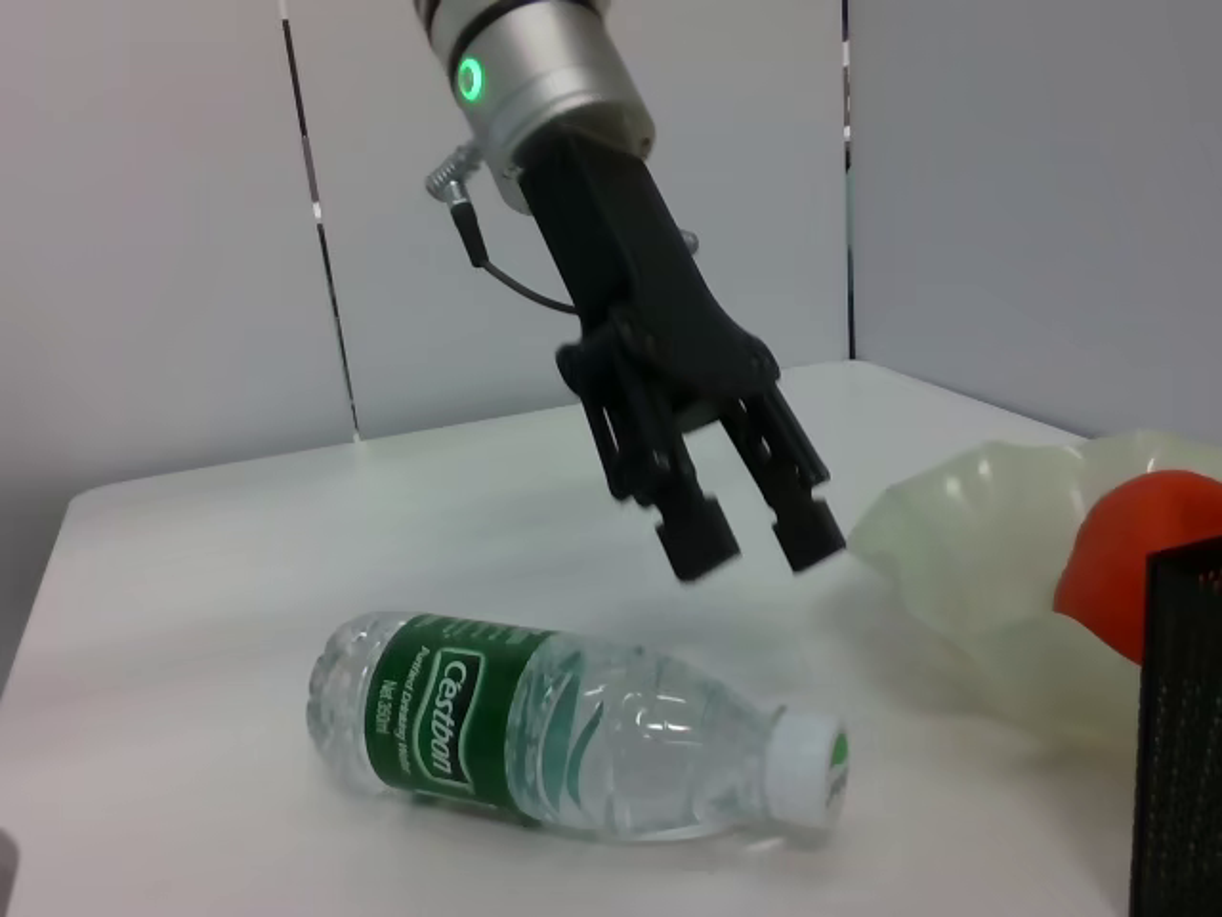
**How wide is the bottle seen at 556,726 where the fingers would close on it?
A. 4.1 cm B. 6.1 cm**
B

